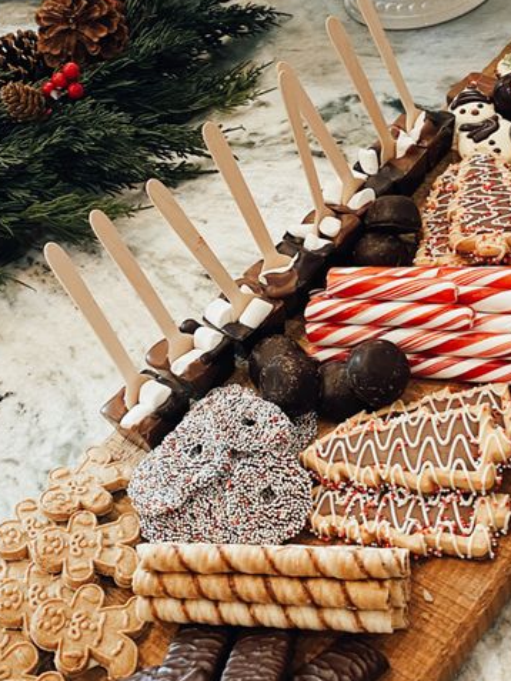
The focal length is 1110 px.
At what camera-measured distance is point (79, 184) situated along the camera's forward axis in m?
1.15

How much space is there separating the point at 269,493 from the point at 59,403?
0.27 m

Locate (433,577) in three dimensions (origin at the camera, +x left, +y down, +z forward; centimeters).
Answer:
(-11, 15, 73)

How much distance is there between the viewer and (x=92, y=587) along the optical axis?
770 mm

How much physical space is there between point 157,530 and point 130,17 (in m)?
0.70

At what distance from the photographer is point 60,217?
1.08 meters

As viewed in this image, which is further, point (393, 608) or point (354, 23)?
point (354, 23)

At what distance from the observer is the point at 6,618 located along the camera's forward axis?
2.55 ft

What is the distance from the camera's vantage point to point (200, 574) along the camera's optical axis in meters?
0.73

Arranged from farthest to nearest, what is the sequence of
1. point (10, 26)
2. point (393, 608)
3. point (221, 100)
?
point (10, 26) > point (221, 100) > point (393, 608)

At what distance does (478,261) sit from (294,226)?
21 centimetres

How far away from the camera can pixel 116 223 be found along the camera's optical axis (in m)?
1.14

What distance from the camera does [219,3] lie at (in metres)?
1.31

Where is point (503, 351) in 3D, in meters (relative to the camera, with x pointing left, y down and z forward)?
(-0.18, 0.01, 0.83)

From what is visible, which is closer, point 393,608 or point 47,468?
point 393,608

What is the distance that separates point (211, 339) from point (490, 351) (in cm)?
22

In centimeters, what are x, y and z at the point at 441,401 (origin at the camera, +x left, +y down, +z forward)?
(-13, 4, 81)

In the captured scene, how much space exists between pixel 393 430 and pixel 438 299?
0.39ft

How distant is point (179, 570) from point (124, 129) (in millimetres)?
553

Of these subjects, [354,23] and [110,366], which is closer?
[110,366]

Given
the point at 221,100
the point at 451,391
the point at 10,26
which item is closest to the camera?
the point at 451,391

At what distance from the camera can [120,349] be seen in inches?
33.7

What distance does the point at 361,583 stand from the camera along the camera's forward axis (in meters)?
0.69
